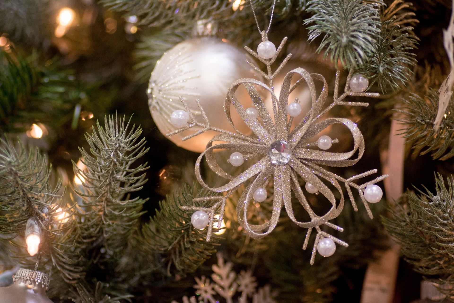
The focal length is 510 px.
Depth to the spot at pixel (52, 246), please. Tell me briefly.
32.0 cm or so.
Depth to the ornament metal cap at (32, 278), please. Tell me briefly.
31.1 cm or so.
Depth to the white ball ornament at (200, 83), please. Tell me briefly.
34.9 cm or so.
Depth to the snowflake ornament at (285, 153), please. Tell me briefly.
32.7 cm or so.
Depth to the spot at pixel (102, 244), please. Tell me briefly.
35.3 cm or so.
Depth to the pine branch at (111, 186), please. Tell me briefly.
31.9 cm or so.
